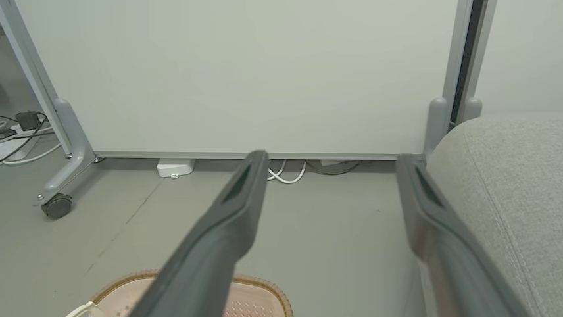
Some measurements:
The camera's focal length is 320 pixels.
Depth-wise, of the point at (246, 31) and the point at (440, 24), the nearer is the point at (440, 24).
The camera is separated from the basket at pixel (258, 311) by 50 cm.
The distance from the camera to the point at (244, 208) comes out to 9 cm.
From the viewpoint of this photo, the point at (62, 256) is 77 cm away.
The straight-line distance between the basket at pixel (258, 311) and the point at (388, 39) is 56 cm.
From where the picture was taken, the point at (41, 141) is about 124 cm away.
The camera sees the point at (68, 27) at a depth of 77 cm.
